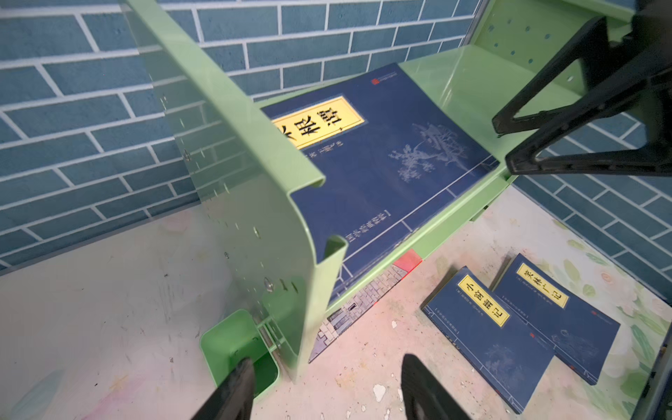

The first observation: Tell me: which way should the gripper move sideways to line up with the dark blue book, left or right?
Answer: Right
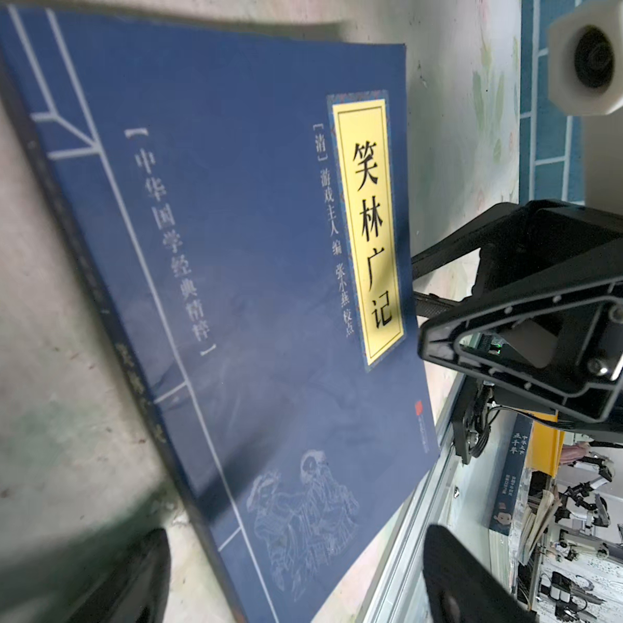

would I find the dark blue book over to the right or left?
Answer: Left
